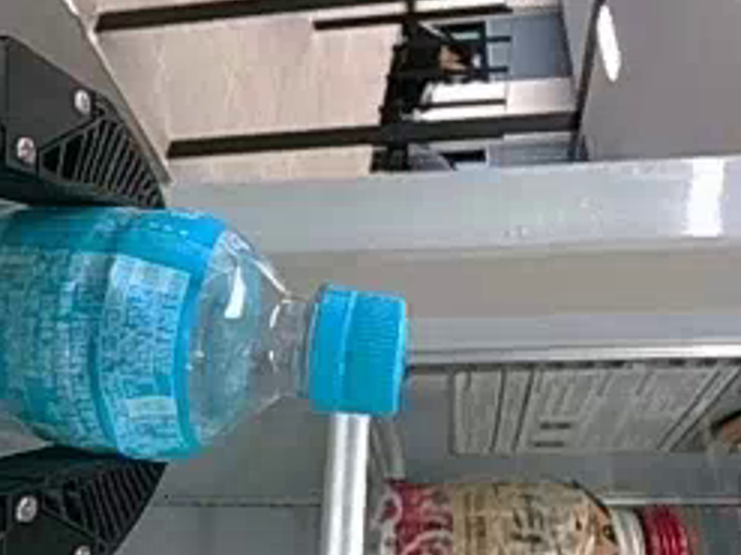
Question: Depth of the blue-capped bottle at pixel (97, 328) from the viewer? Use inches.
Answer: 5.5

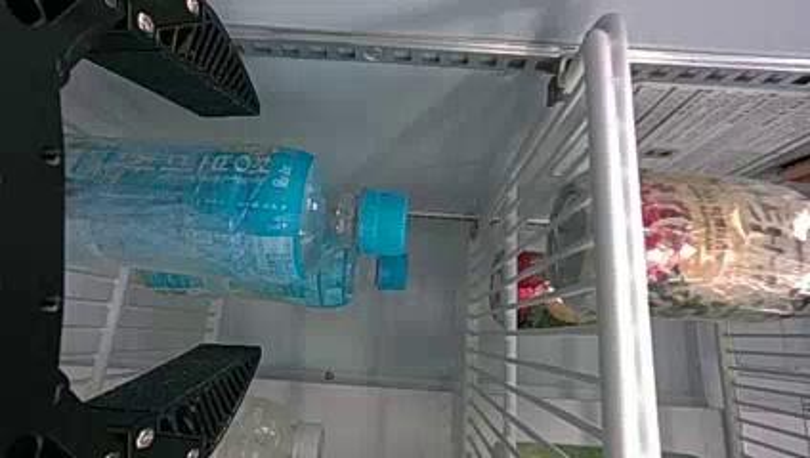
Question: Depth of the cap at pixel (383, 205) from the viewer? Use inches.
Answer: 7.5

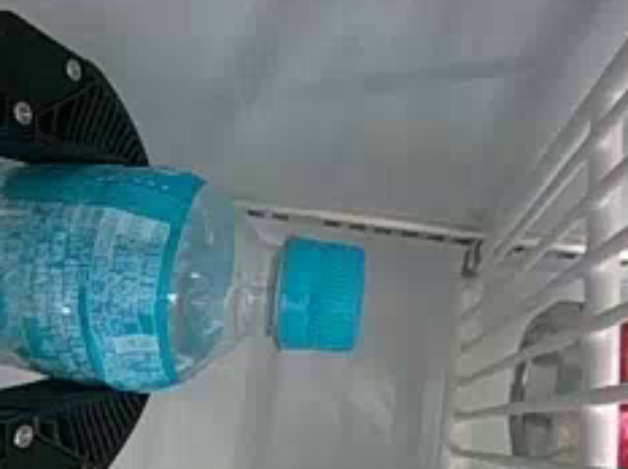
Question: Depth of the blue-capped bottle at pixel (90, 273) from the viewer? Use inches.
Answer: 5.7

